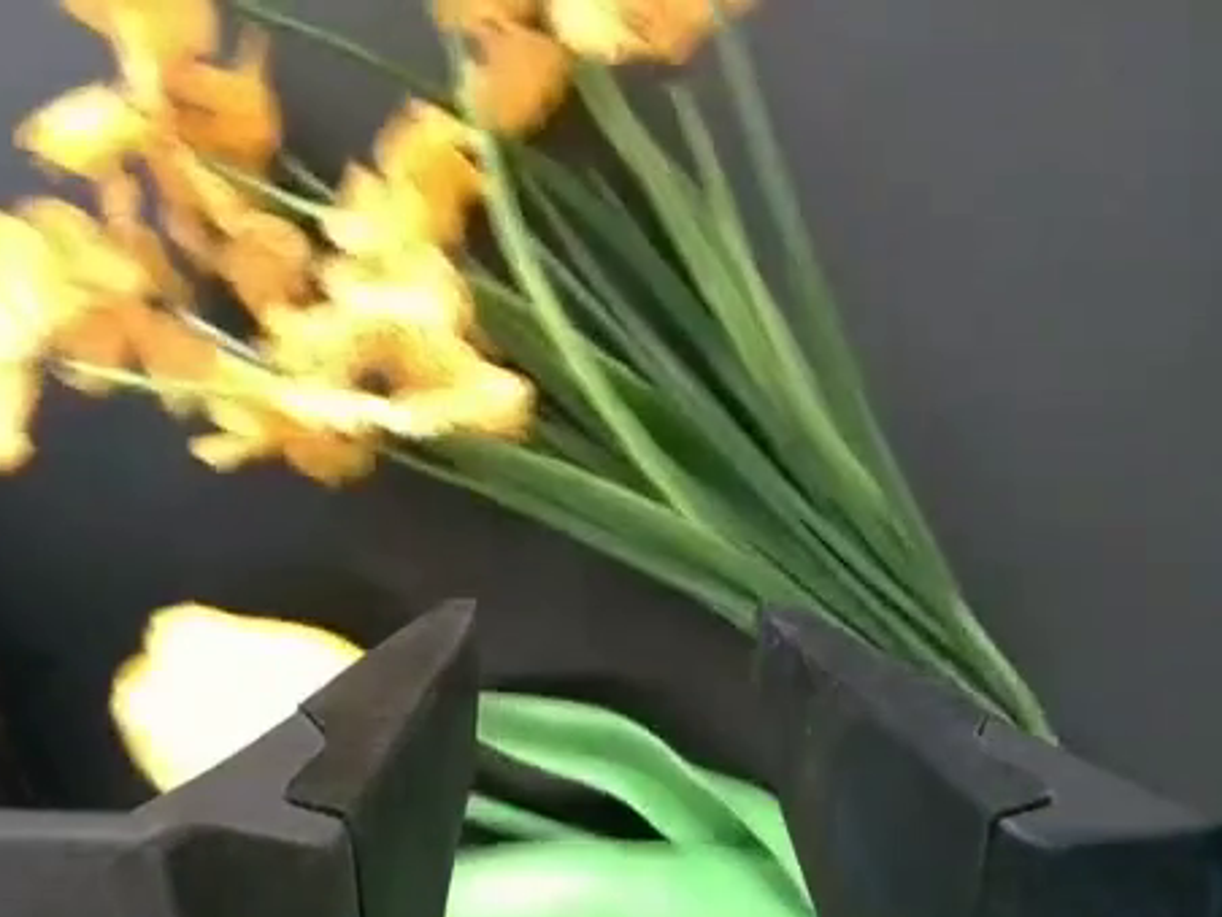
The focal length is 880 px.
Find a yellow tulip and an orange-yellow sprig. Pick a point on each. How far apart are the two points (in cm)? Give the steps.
Yellow tulip: pixel (231, 688), depth ~ 14.1 cm
Orange-yellow sprig: pixel (328, 355), depth ~ 13.2 cm
Gap in the image plane ~ 5.5 cm
Depth gap = 14.1 - 13.2 = 0.9 cm
Straight-line distance = sqrt(gap in the image plane**2 + depth gap**2) = sqrt(5.5**2 + 0.9**2) = 5.6 cm
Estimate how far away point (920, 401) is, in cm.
15.3
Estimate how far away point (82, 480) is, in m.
0.171
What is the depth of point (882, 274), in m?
0.152
